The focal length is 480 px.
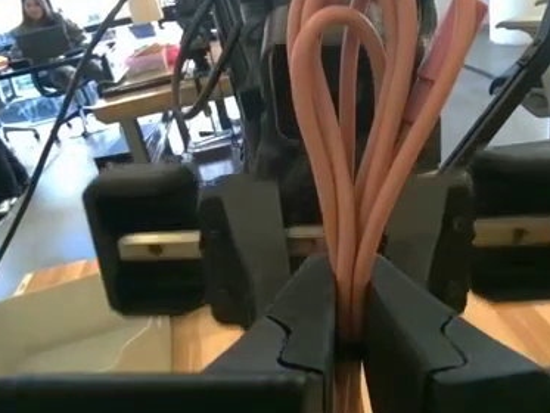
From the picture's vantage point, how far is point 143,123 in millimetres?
1940

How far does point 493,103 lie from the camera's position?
0.53 metres

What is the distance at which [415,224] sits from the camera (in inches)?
6.00

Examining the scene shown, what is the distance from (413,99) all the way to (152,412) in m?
0.07

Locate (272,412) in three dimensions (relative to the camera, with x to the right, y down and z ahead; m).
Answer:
(0.000, 0.015, 0.036)

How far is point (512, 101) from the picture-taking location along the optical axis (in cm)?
51.4

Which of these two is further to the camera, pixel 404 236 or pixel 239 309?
pixel 239 309

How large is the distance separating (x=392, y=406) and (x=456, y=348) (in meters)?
0.02

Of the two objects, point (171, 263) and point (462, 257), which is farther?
point (171, 263)

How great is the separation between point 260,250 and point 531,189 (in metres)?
0.10

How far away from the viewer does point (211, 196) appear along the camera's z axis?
0.548 ft

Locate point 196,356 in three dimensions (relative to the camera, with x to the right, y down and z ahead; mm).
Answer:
(-82, 158, 514)

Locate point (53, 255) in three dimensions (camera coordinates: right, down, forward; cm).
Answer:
(-119.3, 26.6, 265.7)

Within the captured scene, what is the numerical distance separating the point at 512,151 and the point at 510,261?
0.04m

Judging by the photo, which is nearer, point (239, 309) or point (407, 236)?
point (407, 236)

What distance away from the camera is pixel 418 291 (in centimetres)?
8.3

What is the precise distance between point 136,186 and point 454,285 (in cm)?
12.0

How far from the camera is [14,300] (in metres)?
0.54

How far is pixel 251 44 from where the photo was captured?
0.772 ft

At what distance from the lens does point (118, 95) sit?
1.84 m

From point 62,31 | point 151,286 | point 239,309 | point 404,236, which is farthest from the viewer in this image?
point 62,31

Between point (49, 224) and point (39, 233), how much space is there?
0.11 metres

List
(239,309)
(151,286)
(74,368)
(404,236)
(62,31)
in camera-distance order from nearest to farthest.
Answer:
(404,236) → (239,309) → (151,286) → (74,368) → (62,31)
